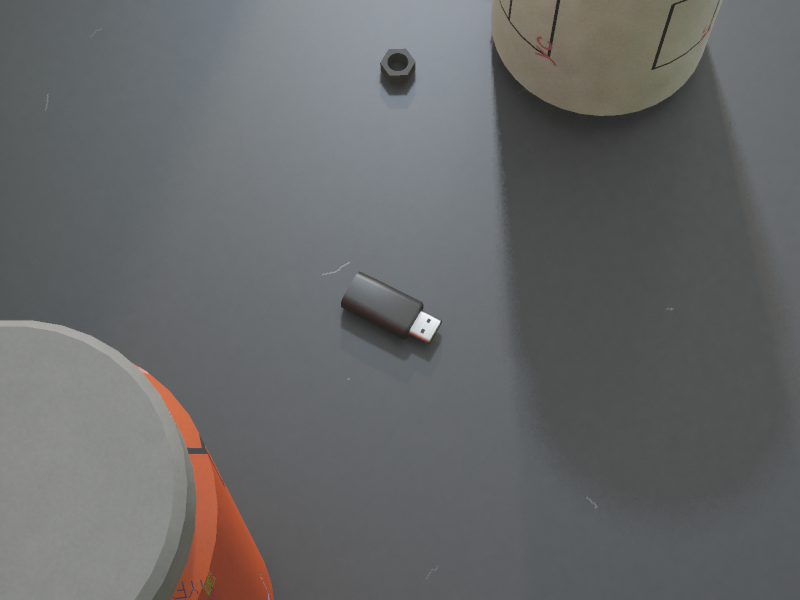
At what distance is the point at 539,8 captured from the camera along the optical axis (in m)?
0.377

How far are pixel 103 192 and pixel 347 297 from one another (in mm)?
85

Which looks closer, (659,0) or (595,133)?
(659,0)

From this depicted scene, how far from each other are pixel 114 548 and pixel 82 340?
39 mm

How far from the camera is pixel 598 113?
412mm

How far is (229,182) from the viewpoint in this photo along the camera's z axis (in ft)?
1.353

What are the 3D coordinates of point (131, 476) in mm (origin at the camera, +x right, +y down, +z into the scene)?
(-46, 30, 232)

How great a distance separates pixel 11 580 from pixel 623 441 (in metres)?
0.201

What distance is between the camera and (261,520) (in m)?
0.373

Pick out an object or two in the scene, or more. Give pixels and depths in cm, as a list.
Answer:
- plug (389, 309): 38.8 cm

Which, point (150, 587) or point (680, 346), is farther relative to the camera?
point (680, 346)

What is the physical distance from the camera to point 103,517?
23.0 cm

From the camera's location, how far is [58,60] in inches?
16.89

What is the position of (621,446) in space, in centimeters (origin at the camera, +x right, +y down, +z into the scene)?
(6.3, 4.1, 38.0)

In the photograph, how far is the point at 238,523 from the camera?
0.289 m

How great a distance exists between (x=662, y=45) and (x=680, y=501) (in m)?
0.128

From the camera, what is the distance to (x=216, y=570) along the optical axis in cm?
25.4

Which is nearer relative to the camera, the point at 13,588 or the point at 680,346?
the point at 13,588
